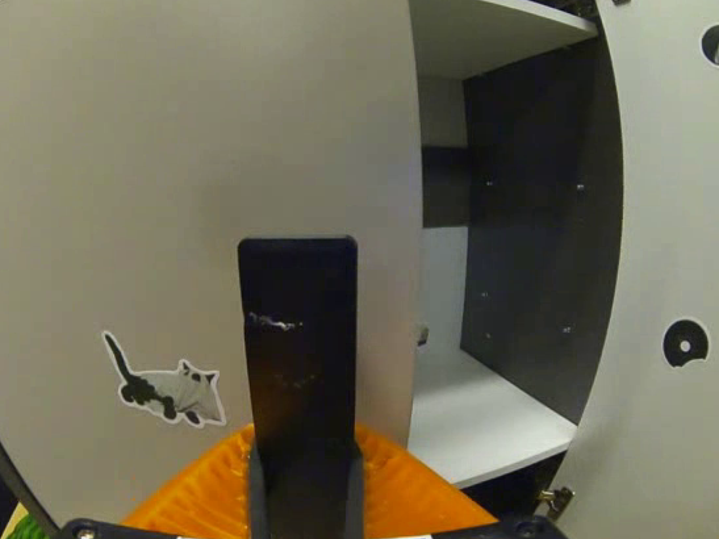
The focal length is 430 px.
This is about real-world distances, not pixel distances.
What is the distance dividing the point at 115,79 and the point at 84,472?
24.5cm

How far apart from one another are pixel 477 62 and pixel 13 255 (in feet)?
1.604

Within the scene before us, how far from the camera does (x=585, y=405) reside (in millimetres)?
369

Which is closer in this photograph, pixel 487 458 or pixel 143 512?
pixel 143 512

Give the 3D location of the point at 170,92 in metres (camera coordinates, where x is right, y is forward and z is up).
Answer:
(-0.073, 0.139, 0.079)

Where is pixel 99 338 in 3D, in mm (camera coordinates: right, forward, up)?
(-118, 164, -38)

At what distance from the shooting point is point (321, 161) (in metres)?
0.152

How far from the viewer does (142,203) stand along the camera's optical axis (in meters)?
0.150

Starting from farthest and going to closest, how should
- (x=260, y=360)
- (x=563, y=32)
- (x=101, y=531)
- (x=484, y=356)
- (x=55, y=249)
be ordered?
(x=484, y=356), (x=563, y=32), (x=55, y=249), (x=260, y=360), (x=101, y=531)

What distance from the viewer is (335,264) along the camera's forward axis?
0.103 m

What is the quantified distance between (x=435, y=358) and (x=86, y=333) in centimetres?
50.4

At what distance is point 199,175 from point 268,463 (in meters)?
0.120

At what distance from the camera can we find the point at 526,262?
0.462m

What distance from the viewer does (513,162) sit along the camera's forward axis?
1.502 ft

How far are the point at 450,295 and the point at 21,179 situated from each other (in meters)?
0.542

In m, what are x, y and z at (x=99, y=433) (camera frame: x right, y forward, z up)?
(-0.135, 0.179, -0.104)

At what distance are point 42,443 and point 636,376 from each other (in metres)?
0.446

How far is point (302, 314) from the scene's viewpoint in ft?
0.348

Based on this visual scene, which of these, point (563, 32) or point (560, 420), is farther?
point (560, 420)

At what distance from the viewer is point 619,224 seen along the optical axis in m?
0.320

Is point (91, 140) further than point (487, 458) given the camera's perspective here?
No

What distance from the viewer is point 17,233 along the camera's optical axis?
14.5 cm

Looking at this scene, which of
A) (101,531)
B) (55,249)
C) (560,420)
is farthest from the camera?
(560,420)
